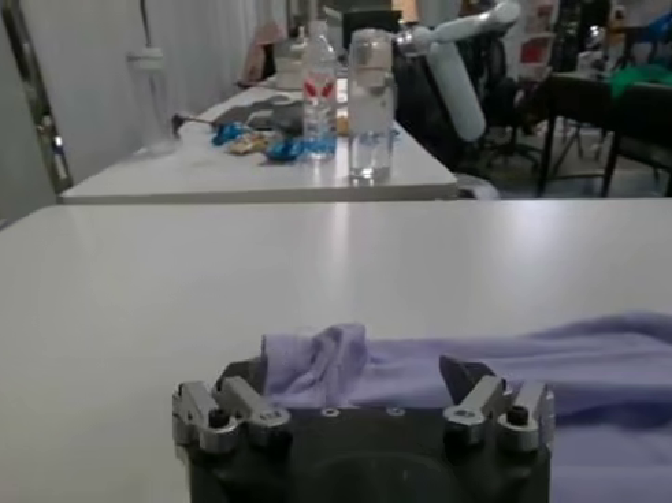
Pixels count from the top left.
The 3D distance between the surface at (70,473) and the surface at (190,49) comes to 3.916m.
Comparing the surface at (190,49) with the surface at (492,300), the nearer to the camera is the surface at (492,300).
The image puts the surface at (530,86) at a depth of 3.471m.
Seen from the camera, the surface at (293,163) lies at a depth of 0.787m.
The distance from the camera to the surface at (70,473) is 0.219m.
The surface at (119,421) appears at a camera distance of 0.249m.
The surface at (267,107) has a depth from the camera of 1.483m.
